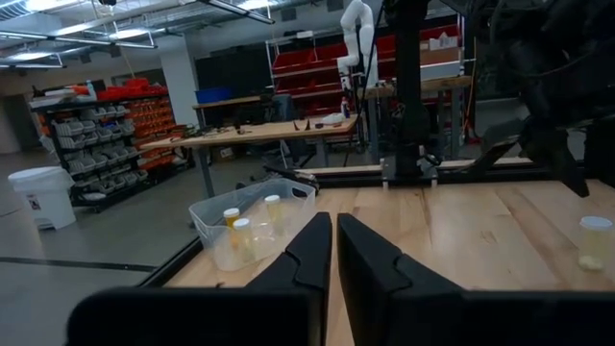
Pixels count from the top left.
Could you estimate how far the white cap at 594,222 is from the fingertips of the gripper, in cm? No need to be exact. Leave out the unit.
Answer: 42
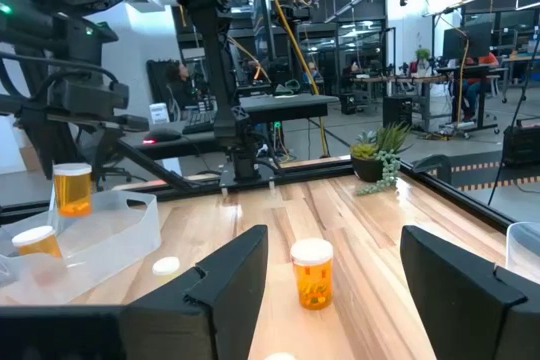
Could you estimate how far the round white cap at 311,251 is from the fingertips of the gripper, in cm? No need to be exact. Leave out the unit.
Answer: 25
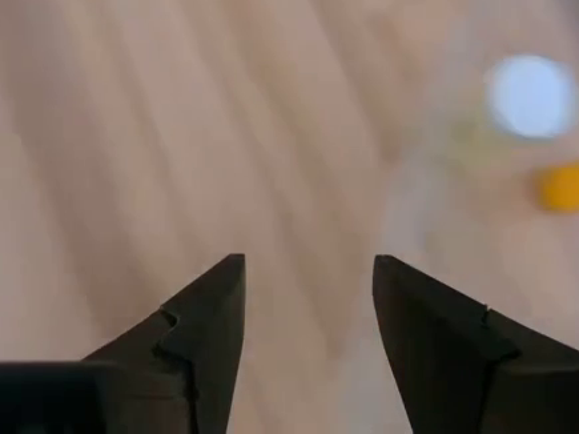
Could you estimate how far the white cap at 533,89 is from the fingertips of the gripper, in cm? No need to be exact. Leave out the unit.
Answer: 9
